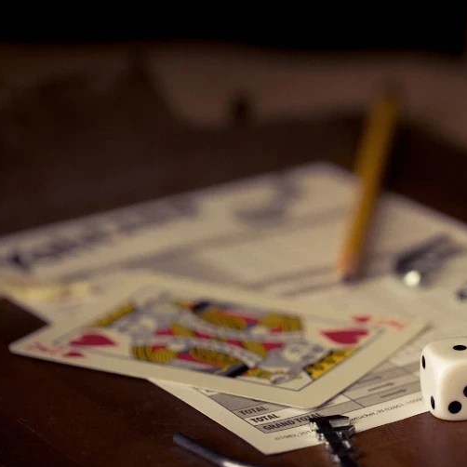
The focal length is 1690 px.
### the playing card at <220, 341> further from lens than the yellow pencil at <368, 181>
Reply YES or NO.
NO.

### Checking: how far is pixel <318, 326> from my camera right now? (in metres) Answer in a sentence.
Along the camera's viewing axis, pixel <318, 326> is 0.369 m out.

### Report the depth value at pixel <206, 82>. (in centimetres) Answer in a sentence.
From the viewpoint of this photo, pixel <206, 82> is 57.7 cm away.

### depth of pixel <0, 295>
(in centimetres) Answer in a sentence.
Along the camera's viewing axis, pixel <0, 295> is 39.1 cm out.

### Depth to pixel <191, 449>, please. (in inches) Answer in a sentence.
Looking through the camera, pixel <191, 449> is about 12.5 in away.

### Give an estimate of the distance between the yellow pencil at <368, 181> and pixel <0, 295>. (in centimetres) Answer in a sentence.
The distance separating the yellow pencil at <368, 181> and pixel <0, 295> is roughly 10.8 cm.

